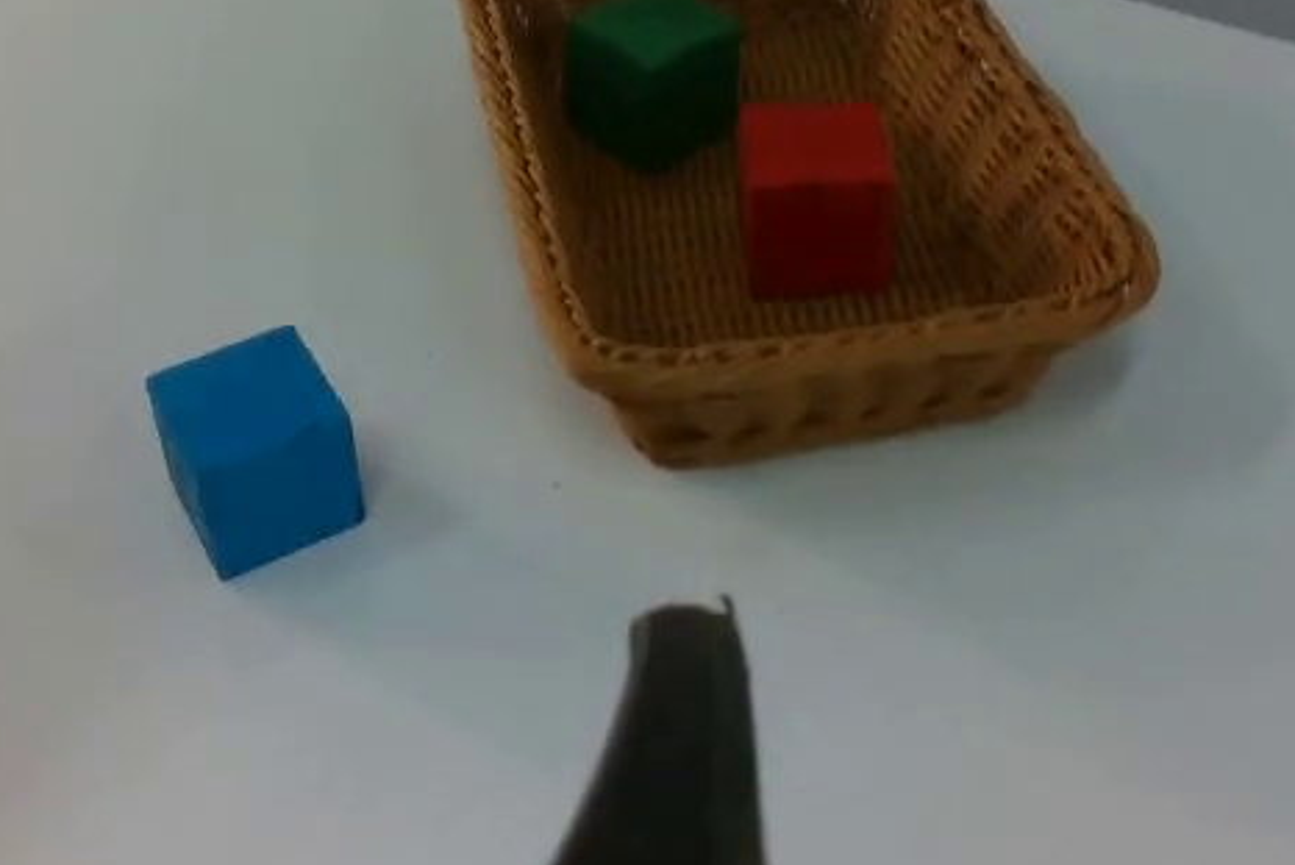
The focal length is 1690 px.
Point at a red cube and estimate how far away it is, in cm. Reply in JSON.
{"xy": [818, 171], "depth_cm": 57.1}
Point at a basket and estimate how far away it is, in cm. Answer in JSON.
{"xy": [1026, 254], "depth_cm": 58.5}
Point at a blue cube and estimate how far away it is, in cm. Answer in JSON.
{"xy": [257, 429], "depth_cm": 50.8}
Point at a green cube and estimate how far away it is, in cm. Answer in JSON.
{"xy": [651, 54], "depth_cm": 63.2}
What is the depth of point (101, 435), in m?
0.576
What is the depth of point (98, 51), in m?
0.754
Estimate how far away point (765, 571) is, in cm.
52.3
